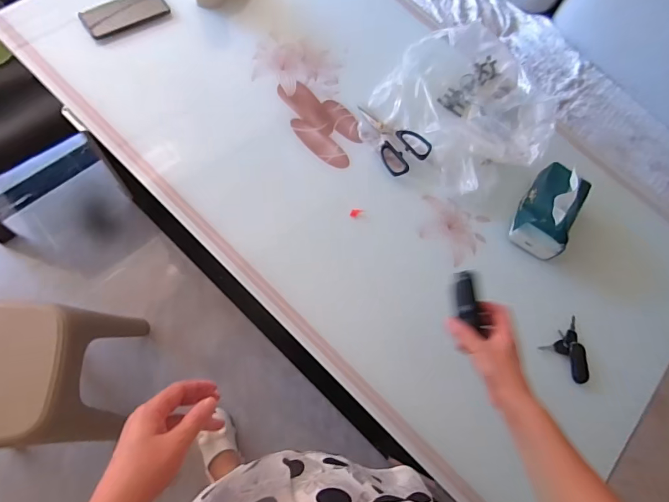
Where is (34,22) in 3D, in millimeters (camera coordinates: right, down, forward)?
(-587, -446, 789)

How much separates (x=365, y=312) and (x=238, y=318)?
62.7 centimetres

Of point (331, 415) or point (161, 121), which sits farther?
point (331, 415)

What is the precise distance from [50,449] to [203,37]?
1.291 m

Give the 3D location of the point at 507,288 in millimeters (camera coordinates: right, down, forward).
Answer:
(347, 76, 811)

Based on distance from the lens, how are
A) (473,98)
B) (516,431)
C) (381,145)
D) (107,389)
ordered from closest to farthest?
(516,431) → (381,145) → (473,98) → (107,389)

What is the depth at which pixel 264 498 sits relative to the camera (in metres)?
0.369

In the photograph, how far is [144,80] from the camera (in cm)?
89.6

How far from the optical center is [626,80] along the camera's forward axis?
1.450 m

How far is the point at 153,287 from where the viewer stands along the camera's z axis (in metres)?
1.351

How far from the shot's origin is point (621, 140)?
1.349 meters

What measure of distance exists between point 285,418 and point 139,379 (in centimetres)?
48.5

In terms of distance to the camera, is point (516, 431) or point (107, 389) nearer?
point (516, 431)

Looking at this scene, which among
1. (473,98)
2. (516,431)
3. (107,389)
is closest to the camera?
(516,431)

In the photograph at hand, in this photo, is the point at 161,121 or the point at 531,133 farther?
the point at 161,121

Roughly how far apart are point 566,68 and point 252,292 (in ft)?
4.711

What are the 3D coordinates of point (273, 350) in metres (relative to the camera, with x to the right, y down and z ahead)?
(-0.196, 0.321, 1.304)

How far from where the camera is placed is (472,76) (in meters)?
0.909

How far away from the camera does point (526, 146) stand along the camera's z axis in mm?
769

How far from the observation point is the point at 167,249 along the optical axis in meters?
1.366

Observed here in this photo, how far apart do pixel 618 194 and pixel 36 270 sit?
1718 millimetres

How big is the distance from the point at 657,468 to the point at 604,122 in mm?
1042

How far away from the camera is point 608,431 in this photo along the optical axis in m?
0.679
